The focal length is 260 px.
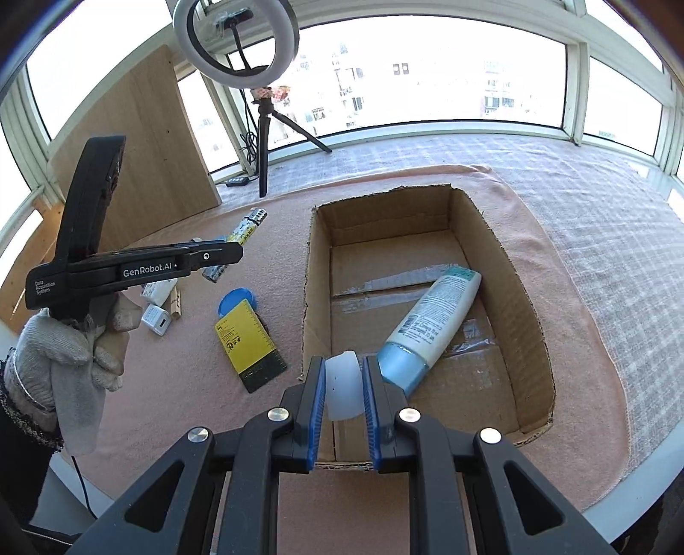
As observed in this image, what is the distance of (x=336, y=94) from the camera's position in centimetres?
47.4

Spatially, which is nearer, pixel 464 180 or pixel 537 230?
pixel 537 230

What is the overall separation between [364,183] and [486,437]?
42.1cm

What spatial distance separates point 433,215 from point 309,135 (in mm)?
356

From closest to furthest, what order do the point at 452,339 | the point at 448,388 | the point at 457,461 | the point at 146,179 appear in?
1. the point at 457,461
2. the point at 448,388
3. the point at 452,339
4. the point at 146,179

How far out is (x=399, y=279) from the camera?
27.5 centimetres

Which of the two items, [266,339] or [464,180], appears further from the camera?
[464,180]

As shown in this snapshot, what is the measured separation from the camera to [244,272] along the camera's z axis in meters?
0.345

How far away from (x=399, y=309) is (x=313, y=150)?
47.2 cm

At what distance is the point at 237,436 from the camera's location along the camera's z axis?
0.222 feet

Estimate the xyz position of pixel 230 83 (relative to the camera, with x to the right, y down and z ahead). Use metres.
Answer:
(-0.206, -0.388, 0.330)

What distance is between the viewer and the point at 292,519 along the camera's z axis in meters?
0.160

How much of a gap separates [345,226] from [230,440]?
0.272 m

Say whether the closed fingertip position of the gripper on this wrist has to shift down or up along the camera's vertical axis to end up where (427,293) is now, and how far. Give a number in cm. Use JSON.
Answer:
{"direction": "up", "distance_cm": 3.9}

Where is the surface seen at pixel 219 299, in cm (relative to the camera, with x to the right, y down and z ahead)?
(-16.5, 0.4, 32.7)

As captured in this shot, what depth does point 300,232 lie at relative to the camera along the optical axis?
0.368 meters

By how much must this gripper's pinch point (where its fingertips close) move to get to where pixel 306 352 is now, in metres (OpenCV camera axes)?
(-0.027, 0.004, 0.056)

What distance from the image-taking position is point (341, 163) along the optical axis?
1.591 ft

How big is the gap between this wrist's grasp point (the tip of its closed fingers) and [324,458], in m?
0.093

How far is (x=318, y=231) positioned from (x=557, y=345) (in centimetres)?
27.9

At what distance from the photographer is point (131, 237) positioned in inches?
20.99

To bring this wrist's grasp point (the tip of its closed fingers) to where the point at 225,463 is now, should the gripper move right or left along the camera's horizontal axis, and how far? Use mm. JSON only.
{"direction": "left", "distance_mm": 35}

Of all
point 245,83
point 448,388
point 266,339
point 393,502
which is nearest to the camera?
point 393,502

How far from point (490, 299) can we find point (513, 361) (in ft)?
0.211

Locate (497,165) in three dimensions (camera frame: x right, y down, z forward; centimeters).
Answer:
(29.1, -24.8, 39.3)

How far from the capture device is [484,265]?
0.230 metres

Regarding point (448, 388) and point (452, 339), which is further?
point (452, 339)
